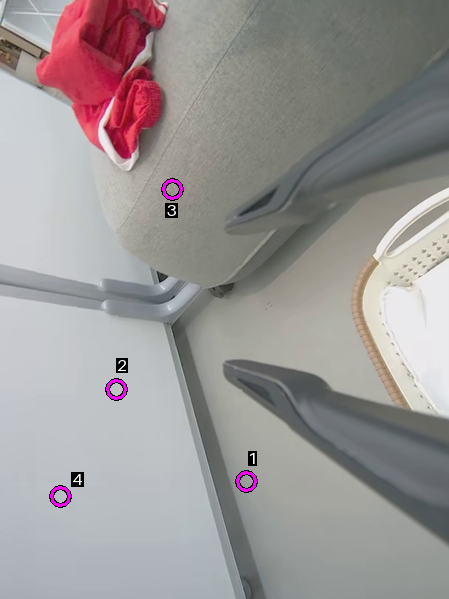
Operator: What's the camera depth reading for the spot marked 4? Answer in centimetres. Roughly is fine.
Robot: 43 cm
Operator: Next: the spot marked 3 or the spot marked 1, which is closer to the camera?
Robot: the spot marked 3
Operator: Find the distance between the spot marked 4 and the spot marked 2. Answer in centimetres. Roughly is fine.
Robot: 20 cm
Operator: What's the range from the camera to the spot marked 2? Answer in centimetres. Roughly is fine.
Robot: 59 cm
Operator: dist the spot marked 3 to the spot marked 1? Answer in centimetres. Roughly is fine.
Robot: 54 cm
